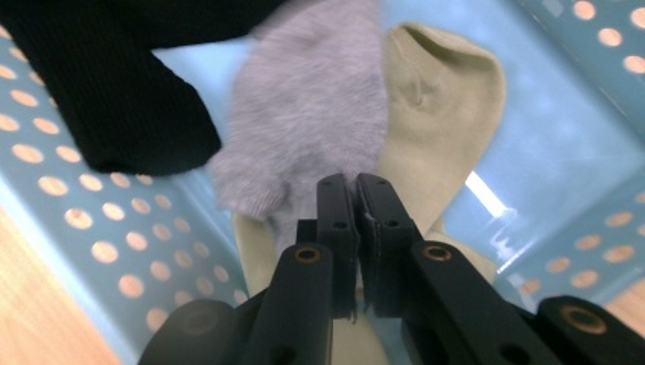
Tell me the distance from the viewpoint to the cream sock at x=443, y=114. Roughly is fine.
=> 16 centimetres.
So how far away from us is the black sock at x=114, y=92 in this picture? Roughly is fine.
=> 16 centimetres.
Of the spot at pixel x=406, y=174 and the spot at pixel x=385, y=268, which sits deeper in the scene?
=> The spot at pixel x=406, y=174.
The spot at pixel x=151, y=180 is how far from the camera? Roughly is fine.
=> 16 centimetres.
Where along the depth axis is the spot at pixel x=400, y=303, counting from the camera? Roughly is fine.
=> 8 centimetres.
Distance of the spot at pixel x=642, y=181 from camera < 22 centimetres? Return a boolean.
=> True
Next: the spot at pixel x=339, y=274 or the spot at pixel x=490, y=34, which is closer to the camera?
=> The spot at pixel x=339, y=274.
